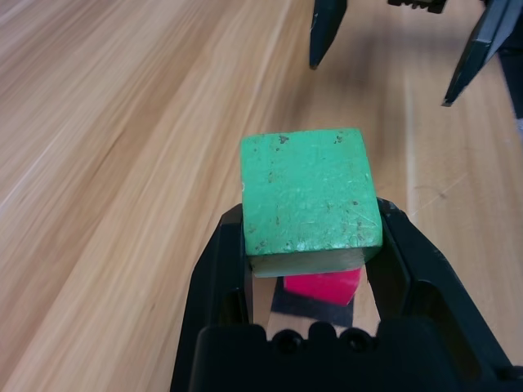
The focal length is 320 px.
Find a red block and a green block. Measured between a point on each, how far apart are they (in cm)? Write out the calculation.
Red block: at (323, 287), depth ≈ 18.1 cm
Green block: at (310, 199), depth ≈ 9.5 cm
Offset in the image plane ≈ 5.4 cm
Depth offset = 18.1 − 9.5 = 8.6 cm
Total distance = √(offset in the image plane² + depth offset²) = √(5.4² + 8.6²) = 10.2 cm
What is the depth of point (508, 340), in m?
0.180
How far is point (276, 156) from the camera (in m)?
0.101
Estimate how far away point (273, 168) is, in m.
0.100
